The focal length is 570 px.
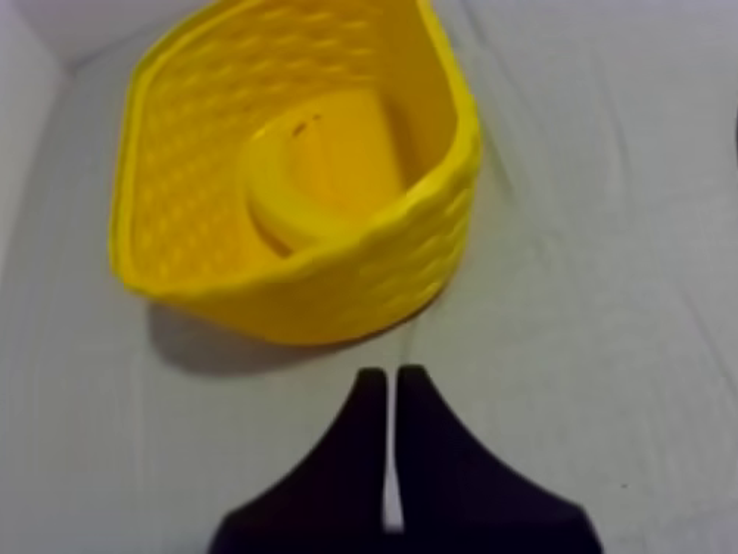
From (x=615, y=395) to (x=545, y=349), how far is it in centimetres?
4.7

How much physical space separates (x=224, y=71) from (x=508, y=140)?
0.215 m

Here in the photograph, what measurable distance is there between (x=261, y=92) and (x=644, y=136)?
0.288 m

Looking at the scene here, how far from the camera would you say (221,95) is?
1.345 feet

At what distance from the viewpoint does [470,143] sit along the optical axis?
24.3cm

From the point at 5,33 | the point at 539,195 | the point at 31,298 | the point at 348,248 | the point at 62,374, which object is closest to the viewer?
the point at 348,248

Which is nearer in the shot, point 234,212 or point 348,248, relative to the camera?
point 348,248

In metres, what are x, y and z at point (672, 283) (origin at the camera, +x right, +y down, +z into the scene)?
(0.175, 0.004, 0.297)

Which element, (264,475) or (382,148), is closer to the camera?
(264,475)

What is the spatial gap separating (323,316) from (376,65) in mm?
218

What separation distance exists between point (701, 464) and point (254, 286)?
0.778 feet

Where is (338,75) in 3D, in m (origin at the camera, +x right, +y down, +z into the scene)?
(-0.025, -0.156, 0.425)

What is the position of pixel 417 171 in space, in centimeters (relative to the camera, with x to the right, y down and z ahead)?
(3.2, -7.0, 37.5)

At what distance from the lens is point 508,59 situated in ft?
1.409

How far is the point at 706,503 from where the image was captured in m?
0.232

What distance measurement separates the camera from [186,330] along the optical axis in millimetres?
394

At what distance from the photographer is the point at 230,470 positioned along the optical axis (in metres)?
0.327

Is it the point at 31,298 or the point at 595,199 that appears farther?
the point at 31,298

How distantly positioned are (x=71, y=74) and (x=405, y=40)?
22.04 inches

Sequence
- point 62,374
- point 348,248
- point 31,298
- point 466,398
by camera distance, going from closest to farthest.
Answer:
point 348,248 < point 466,398 < point 62,374 < point 31,298

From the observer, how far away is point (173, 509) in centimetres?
32.6

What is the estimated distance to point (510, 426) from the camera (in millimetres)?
289

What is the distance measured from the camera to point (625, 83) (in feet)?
1.250
